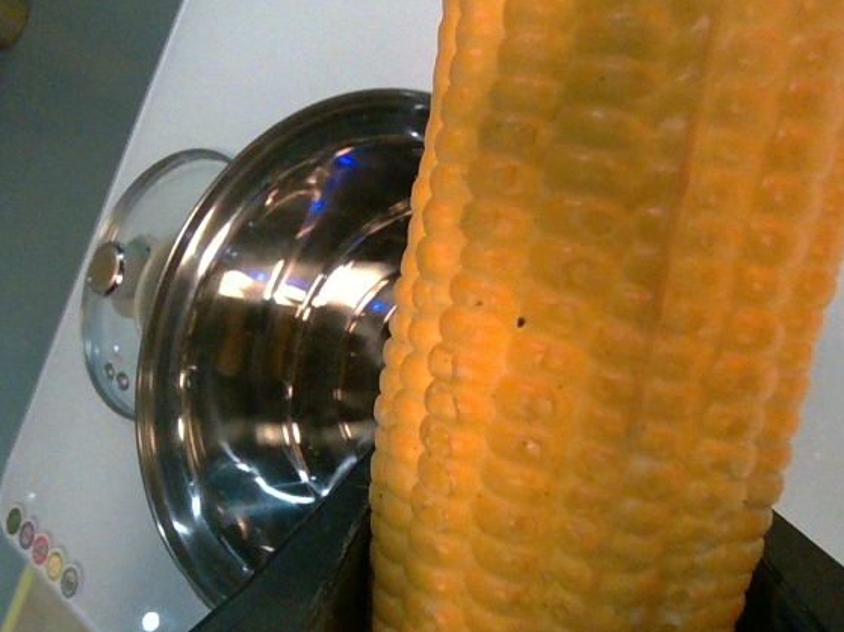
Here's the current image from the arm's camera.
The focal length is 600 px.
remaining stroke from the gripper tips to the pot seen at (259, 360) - 21.8 centimetres
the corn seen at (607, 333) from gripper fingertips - 4.6 centimetres
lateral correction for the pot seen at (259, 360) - left
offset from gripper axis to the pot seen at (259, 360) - left: 14.1 centimetres, then down: 12.6 centimetres
